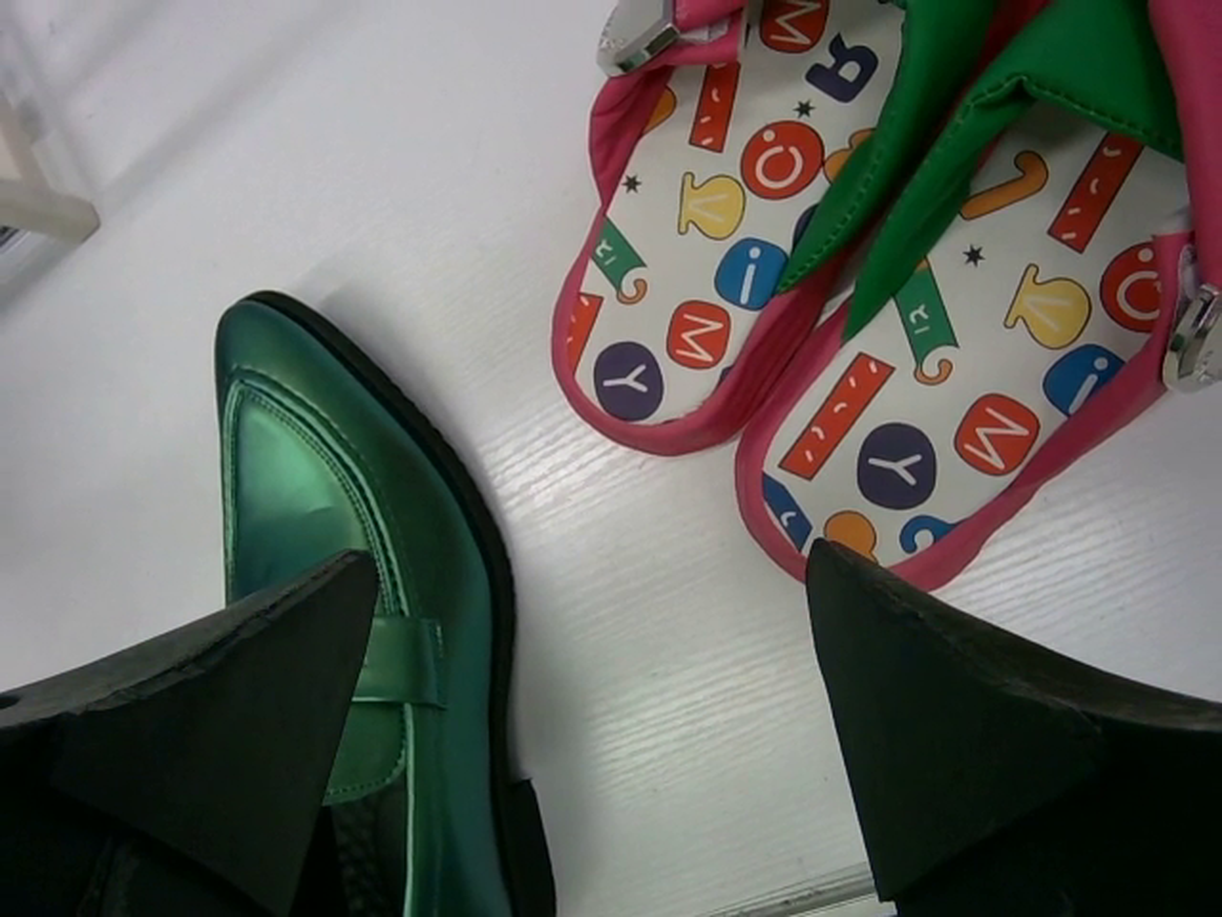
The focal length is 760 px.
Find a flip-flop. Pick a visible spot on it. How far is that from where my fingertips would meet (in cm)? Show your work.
Where the fingertips would meet: at (588, 561), depth ≈ 14.9 cm
Flip-flop: at (995, 344), depth ≈ 22.2 cm
Forward = object depth - fingertip depth = 22.2 - 14.9 = 7.3 cm
Right of the fingertips ≈ 11.8 cm
Down from the fingertips ≈ -5.5 cm
Total distance = √(forward² + right² + down²) = √(7.3² + 11.8² + (-5.5)²) = 14.9 cm
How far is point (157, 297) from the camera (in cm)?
36.2
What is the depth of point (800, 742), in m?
0.283
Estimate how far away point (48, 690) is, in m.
0.081
